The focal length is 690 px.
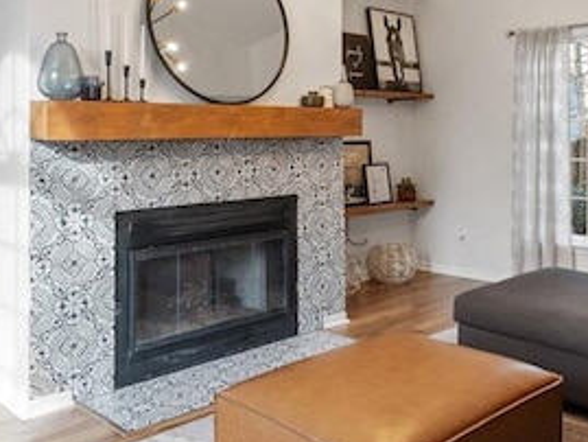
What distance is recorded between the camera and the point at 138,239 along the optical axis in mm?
3644

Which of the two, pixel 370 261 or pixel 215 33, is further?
pixel 370 261

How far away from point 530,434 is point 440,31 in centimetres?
430

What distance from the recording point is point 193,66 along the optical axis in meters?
3.77

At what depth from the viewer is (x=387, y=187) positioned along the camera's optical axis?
19.3 ft

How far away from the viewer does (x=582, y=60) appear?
4.99 meters

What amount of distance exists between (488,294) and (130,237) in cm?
185

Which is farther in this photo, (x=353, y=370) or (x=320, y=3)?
(x=320, y=3)

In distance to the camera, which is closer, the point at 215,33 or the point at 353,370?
the point at 353,370

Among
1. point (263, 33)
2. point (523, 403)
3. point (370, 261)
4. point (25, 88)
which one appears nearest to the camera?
point (523, 403)

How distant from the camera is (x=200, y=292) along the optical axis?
4.04 metres

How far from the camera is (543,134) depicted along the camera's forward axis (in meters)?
5.13

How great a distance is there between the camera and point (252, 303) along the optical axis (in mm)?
4264

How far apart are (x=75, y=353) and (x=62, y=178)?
0.84 m

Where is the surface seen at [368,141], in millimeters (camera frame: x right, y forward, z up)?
(653, 5851, 695)

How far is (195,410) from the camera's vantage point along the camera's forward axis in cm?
335

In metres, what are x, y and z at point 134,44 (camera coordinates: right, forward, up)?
(-0.80, 3.57, 0.91)

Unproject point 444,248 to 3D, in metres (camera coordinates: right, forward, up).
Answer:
(1.36, 6.07, -0.24)

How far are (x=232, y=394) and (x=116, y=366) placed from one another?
1.35m

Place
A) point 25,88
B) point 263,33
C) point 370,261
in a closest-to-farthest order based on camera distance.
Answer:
point 25,88 < point 263,33 < point 370,261

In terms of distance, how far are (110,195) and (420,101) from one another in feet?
11.2

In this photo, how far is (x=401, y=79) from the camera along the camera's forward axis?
5841mm

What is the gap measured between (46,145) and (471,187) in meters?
3.61
